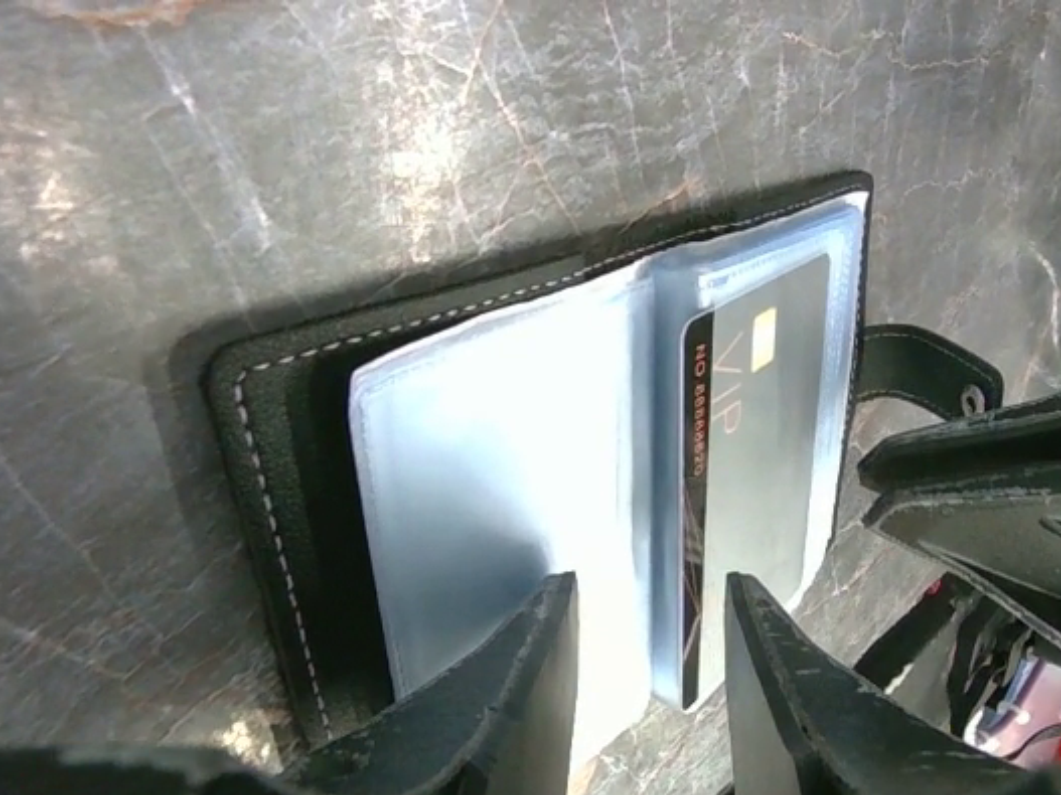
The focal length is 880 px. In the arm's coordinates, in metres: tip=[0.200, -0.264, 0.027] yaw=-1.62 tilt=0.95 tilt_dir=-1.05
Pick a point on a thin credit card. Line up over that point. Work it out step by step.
Thin credit card: pixel (751, 341)
Where the gripper would land: (586, 565)
Offset right in the picture ≈ 0.037 m
Offset up in the picture ≈ 0.035 m
Picture right, in the arm's axes = (cos(yaw), sin(yaw)) = (cos(-1.62), sin(-1.62)) = (-0.049, -0.999)
Picture up, in the arm's axes = (-sin(yaw), cos(yaw)) = (0.999, -0.049)
Move = offset right × picture right + offset up × picture up = 0.037 × (-0.049, -0.999) + 0.035 × (0.999, -0.049) = (0.033, -0.039) m
Target = tip + move = (0.200, -0.264) + (0.033, -0.039) = (0.233, -0.303) m
Length of the move = √(0.033² + (-0.039)²) = 0.051 m
Lined up before the move (within 0.02 m)? 0.051 ≥ 0.02, so no
